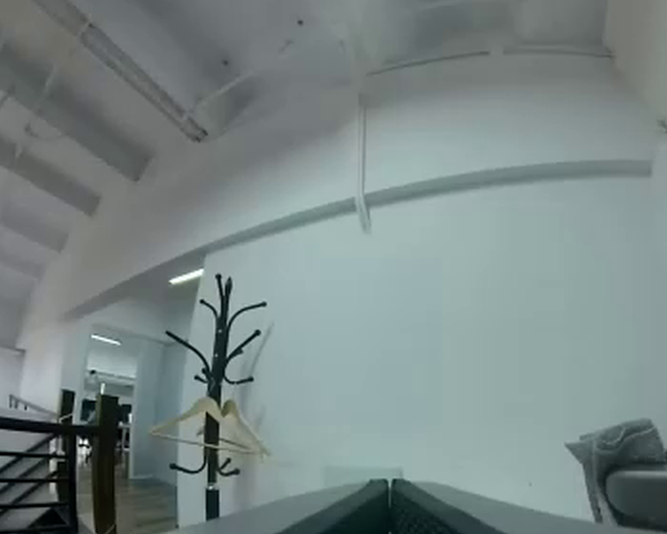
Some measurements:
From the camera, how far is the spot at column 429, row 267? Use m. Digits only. 1.054
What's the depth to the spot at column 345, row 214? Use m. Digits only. 1.385
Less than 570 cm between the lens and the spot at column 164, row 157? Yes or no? Yes
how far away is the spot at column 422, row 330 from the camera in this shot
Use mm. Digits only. 953
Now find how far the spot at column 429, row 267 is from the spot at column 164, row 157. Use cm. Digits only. 315.4
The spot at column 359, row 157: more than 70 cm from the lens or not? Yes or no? Yes
